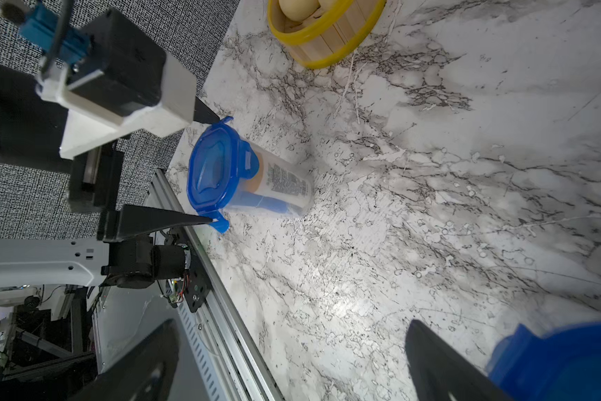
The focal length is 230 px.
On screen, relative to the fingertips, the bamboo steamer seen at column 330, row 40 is higher.
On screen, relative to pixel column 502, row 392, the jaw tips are higher.
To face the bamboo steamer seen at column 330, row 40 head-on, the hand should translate 0.045 m to the right and 0.128 m up.
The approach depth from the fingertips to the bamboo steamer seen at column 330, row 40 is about 0.303 m.
